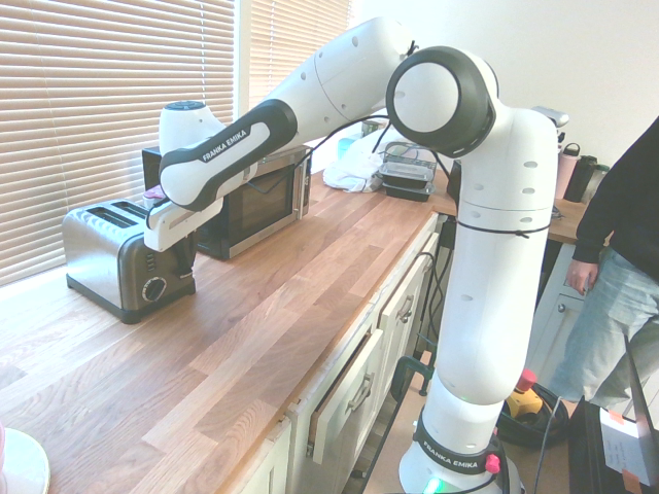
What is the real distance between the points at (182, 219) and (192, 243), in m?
0.083
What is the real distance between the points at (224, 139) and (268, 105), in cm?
8.0
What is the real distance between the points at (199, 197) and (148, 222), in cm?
16.1
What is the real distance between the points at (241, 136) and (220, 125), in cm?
16.7
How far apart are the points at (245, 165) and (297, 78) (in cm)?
13.6
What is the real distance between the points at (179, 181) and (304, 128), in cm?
20.6
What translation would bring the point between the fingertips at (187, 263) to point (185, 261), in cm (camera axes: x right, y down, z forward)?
0.1, -0.5, -1.6
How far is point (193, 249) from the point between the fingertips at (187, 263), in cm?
4.5
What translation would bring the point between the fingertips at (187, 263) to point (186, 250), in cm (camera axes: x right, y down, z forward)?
1.3, -3.0, -4.5
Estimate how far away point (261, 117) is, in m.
0.537
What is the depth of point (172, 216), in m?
0.742
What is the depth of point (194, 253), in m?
0.872
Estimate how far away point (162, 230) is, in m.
0.729
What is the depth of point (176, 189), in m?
0.610
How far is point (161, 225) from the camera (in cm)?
72.3
